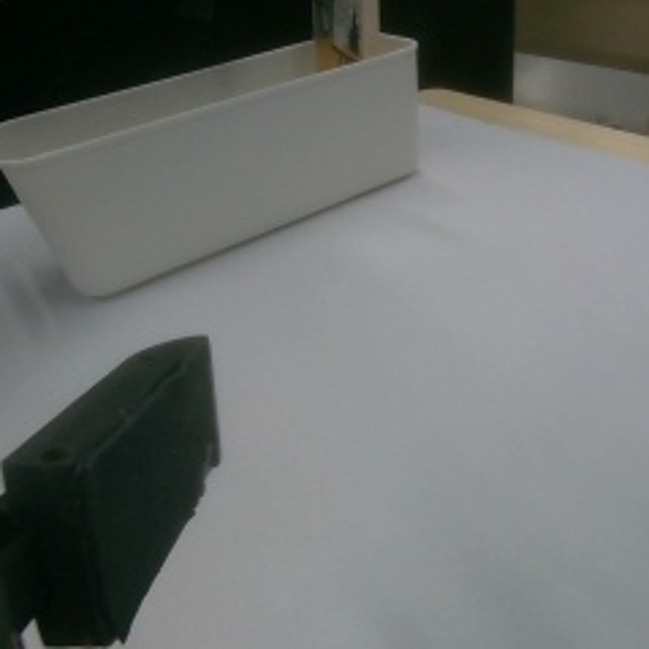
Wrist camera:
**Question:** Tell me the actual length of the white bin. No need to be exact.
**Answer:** 257 mm

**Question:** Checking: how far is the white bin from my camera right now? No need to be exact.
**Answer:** 342 mm

